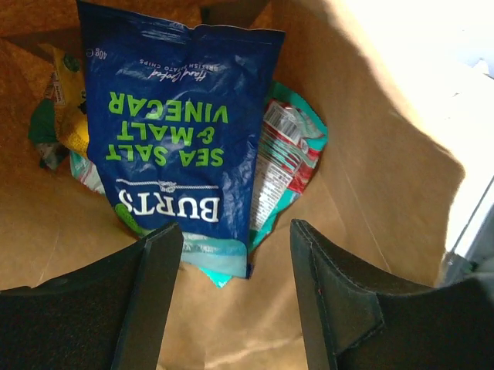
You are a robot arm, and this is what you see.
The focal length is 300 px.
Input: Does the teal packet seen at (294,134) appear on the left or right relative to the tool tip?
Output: right
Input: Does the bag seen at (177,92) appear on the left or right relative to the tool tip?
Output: left
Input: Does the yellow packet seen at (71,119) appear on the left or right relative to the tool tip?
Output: left
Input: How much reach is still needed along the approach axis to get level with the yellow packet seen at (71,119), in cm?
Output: 12.8 centimeters
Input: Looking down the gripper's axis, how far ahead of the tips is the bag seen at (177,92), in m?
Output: 0.094 meters
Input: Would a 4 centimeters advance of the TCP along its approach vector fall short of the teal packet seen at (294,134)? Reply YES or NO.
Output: YES
